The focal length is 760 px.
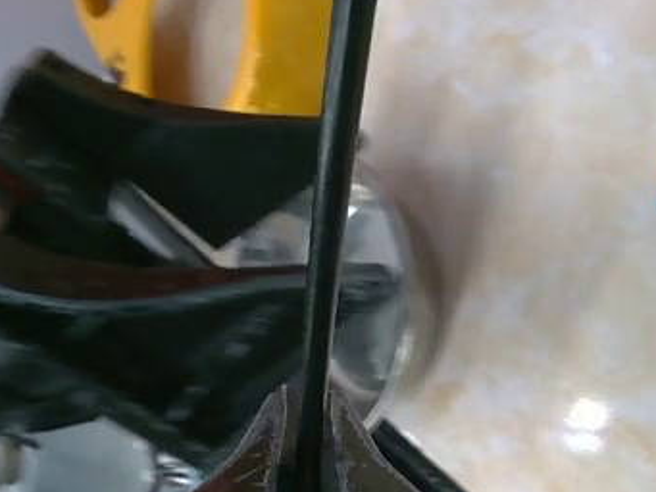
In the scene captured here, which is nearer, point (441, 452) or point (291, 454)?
point (291, 454)

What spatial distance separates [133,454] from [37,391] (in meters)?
0.364

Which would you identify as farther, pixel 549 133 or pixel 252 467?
pixel 549 133

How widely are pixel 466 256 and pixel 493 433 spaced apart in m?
0.075

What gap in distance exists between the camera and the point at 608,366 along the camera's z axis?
10.53 inches

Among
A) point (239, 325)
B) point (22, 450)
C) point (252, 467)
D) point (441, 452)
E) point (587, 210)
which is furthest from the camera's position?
point (22, 450)

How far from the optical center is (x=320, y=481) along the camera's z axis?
3.90 inches

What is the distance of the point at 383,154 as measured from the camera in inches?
14.57

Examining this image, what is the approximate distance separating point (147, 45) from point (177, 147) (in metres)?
0.244

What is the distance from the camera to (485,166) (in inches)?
12.57

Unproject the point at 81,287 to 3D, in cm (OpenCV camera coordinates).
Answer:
(-6.5, 1.1, 19.7)

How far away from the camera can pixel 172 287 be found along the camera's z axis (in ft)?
0.676

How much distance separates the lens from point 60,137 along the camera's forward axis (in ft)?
0.879

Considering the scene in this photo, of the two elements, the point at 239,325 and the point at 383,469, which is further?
the point at 239,325

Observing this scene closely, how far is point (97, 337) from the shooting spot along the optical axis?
0.208 m

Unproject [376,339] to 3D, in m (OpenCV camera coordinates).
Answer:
(0.020, 0.039, 0.313)

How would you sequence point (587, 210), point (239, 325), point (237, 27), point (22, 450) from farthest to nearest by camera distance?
point (22, 450)
point (237, 27)
point (587, 210)
point (239, 325)

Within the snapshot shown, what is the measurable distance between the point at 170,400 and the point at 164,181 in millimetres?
99

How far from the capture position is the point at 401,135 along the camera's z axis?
1.187 ft

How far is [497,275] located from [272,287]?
0.130 metres

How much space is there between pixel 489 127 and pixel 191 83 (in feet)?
0.894

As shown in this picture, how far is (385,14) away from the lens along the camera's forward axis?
37.5 centimetres

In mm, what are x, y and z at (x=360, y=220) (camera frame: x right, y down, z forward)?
(15, -11, 349)
